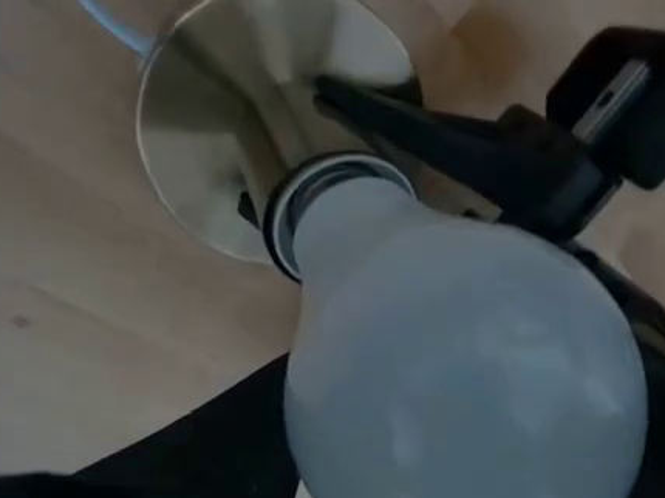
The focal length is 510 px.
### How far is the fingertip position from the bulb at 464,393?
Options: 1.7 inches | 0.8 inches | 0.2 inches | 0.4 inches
1.7 inches

